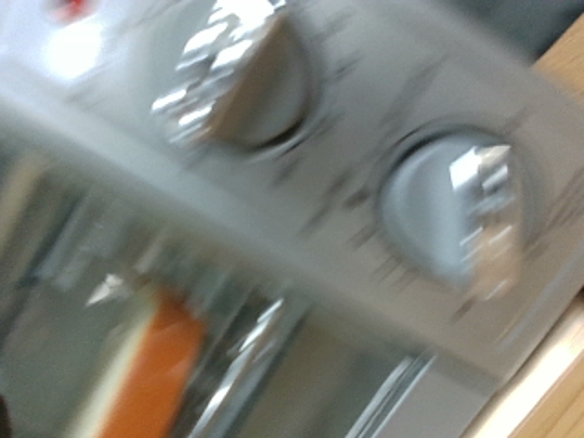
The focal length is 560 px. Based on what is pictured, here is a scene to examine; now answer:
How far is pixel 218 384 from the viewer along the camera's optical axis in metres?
0.165

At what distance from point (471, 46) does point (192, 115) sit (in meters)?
0.065

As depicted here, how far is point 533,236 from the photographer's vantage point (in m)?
0.142

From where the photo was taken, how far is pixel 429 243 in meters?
0.131

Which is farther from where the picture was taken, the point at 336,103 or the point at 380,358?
the point at 380,358

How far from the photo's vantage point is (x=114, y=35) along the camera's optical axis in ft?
0.415

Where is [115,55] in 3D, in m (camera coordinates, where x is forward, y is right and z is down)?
(0.128, -0.042, -0.037)

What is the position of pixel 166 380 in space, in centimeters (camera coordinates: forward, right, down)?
(17.8, -4.3, 5.2)

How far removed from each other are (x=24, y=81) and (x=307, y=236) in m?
0.076

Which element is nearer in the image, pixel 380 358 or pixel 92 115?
pixel 92 115

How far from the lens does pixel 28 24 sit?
12.7 centimetres

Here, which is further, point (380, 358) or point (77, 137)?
point (380, 358)

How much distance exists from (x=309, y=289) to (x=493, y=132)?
0.196 ft

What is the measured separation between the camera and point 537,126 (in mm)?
133

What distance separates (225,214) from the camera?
13.8cm

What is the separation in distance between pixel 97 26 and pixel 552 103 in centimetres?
10.6

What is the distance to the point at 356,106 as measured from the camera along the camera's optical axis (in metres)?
0.130

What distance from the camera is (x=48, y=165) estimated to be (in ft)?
0.461

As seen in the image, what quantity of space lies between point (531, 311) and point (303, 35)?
9.2cm

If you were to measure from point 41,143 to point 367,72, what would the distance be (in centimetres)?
8.1

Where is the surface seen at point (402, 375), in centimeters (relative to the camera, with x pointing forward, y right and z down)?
(15.6, 2.8, 4.4)
